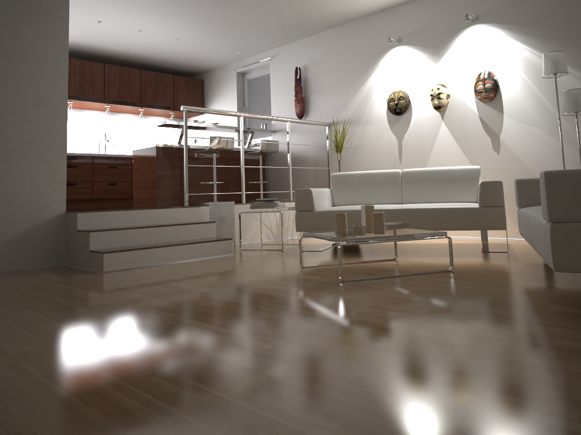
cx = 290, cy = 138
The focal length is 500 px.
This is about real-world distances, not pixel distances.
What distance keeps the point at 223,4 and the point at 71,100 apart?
3.04m

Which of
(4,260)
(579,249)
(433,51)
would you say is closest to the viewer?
(579,249)

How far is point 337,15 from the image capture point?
639 centimetres

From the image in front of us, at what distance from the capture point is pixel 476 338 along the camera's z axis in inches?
67.6

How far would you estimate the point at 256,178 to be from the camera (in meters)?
7.45

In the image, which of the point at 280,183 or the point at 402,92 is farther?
the point at 280,183

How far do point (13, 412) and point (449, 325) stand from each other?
1452 millimetres

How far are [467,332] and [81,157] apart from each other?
22.0 ft

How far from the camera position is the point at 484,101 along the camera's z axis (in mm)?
5243

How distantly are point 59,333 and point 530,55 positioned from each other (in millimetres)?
4738

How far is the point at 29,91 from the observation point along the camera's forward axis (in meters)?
4.15

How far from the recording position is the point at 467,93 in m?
5.41

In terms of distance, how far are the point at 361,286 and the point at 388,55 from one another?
13.0 feet

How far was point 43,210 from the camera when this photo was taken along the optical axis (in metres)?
4.13

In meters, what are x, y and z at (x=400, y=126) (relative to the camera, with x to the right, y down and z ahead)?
(1.33, -0.14, 6.01)

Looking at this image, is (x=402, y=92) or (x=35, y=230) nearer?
(x=35, y=230)

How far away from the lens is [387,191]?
486cm

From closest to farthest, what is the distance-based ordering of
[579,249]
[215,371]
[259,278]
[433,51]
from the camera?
[215,371], [579,249], [259,278], [433,51]

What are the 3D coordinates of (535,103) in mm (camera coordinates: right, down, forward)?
(2421, -344, 4901)

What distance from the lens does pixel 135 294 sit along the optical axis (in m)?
2.75

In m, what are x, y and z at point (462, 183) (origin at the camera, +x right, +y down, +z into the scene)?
(1.60, 0.43, 4.63)

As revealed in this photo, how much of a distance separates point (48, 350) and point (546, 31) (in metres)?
4.92

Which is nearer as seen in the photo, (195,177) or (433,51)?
(433,51)
